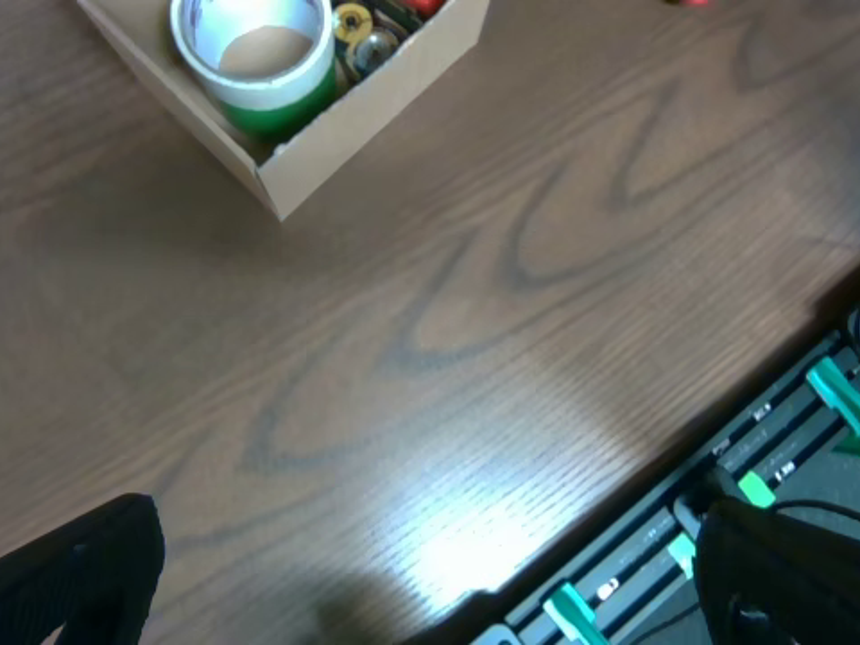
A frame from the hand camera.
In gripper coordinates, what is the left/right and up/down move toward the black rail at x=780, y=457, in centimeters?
23.6 centimeters to the right, 17.6 centimeters down

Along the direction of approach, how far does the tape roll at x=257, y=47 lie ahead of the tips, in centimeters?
About 37.2 centimeters

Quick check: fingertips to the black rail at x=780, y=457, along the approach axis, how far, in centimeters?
About 23.5 centimeters

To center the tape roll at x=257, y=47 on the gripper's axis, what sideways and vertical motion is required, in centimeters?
11.6 centimeters to the left, 6.8 centimeters up

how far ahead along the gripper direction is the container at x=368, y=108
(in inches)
About 11.6 inches

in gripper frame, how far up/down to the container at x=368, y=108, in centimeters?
3.5 centimeters up

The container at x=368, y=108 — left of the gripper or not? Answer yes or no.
Yes

